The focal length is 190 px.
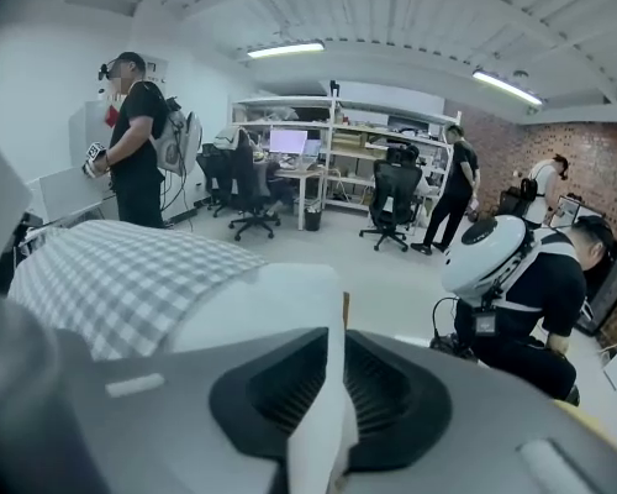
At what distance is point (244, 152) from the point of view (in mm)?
1736

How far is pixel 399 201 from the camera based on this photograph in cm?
187.8

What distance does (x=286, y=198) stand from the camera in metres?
2.38

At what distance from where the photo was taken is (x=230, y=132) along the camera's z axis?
5.304 feet

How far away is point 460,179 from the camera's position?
5.673 ft

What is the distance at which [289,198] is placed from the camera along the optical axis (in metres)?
2.41

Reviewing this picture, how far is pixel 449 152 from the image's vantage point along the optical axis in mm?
2485

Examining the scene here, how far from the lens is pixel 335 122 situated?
2784 millimetres
